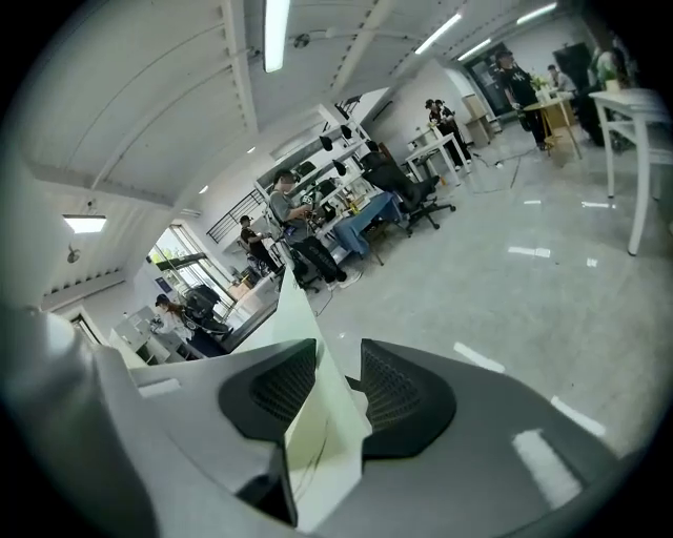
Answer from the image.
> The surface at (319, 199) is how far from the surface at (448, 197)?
1.996 m
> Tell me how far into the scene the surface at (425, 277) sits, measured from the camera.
1.273 m
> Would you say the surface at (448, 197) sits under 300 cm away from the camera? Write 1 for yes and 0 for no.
1
